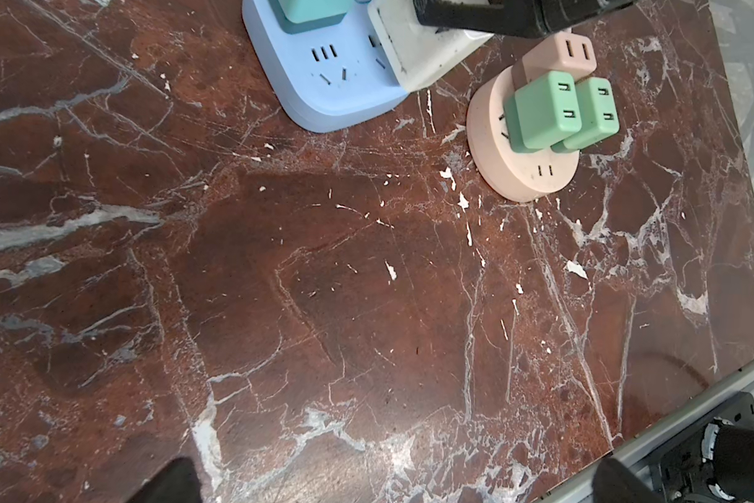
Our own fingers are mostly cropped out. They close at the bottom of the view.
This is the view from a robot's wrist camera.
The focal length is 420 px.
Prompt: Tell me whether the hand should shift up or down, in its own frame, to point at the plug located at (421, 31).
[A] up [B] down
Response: [A]

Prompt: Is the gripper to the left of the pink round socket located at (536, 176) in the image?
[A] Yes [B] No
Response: [A]

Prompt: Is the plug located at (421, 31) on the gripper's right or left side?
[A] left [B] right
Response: [B]

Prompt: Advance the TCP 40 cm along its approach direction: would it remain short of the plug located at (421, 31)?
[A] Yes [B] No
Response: [B]

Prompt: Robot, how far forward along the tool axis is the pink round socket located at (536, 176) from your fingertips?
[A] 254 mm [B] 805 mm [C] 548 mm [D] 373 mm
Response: [A]

